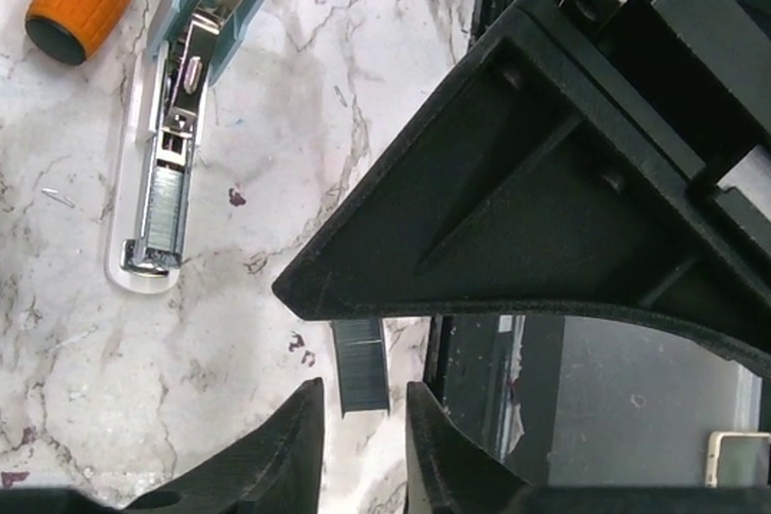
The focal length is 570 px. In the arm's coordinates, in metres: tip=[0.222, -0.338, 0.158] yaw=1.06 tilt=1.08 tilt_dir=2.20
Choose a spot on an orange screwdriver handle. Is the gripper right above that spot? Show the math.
Orange screwdriver handle: pixel (76, 7)
Where the gripper would land: (364, 395)
Offset right in the picture ≈ -0.054 m
Offset up in the picture ≈ 0.138 m
Picture right, in the arm's axes = (cos(yaw), sin(yaw)) = (cos(1.06), sin(1.06)) = (0.489, 0.872)
Picture up, in the arm's axes = (-sin(yaw), cos(yaw)) = (-0.872, 0.489)
Move = offset right × picture right + offset up × picture up = -0.054 × (0.489, 0.872) + 0.138 × (-0.872, 0.489) = (-0.147, 0.020) m
New position = tip + move = (0.222, -0.338) + (-0.147, 0.020) = (0.075, -0.318) m
Distance to move = √((-0.147)² + 0.020²) = 0.148 m
Lined up (within 0.02 m)? 0.148 ≥ 0.02, so no
